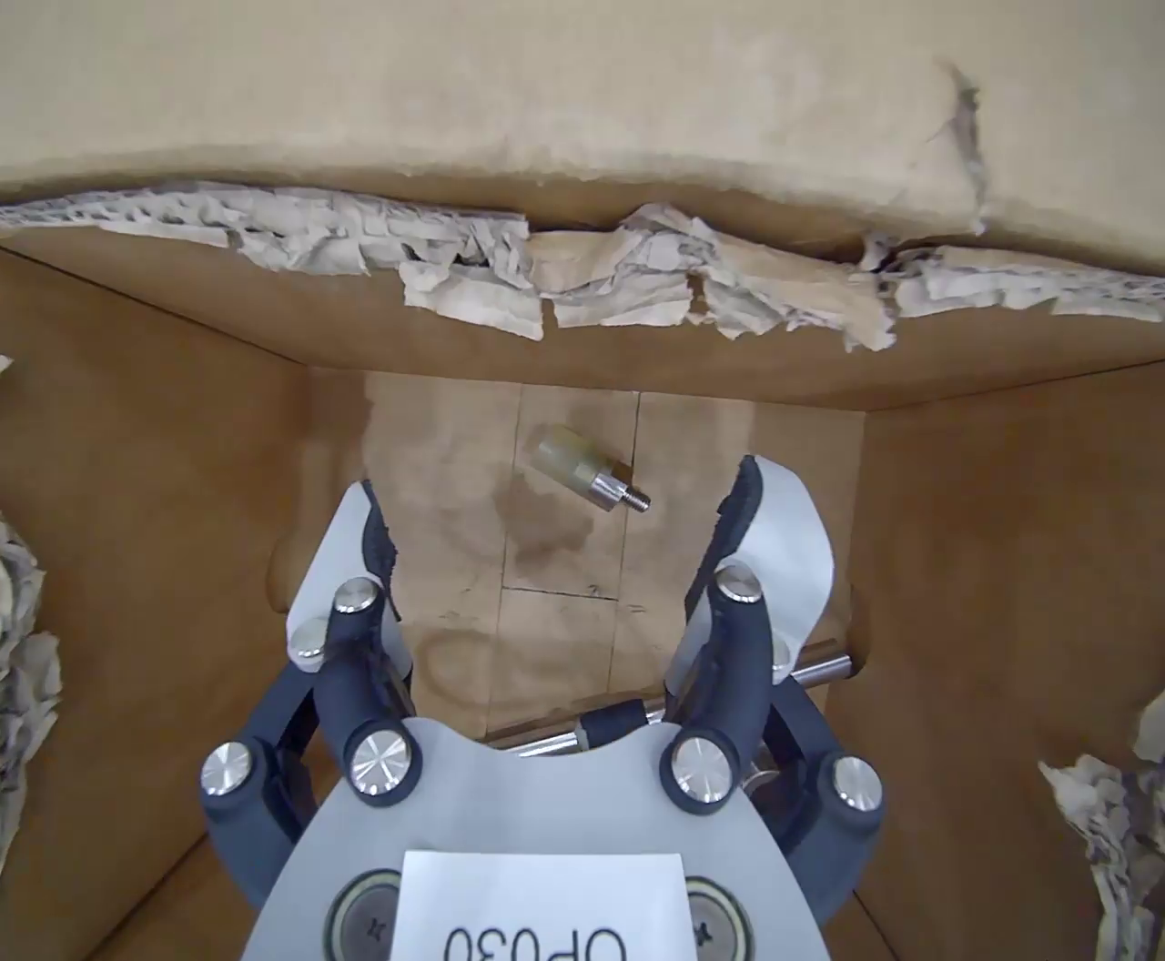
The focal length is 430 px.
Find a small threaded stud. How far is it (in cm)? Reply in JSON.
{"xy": [582, 470], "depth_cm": 21.1}
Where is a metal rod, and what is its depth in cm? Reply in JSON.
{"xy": [825, 666], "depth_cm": 20.8}
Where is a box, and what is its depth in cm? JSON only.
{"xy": [166, 509], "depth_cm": 14.5}
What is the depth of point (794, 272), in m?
0.077
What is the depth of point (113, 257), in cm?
9.5
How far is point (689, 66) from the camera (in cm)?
6.3
